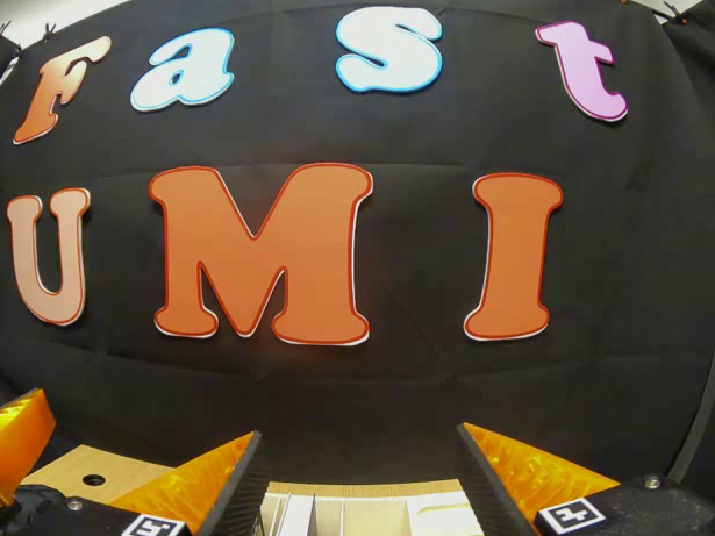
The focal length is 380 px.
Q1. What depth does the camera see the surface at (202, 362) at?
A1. 58.9 cm

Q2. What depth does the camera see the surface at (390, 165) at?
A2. 55.2 cm

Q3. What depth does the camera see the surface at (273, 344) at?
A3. 58.4 cm

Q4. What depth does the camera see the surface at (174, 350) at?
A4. 58.5 cm

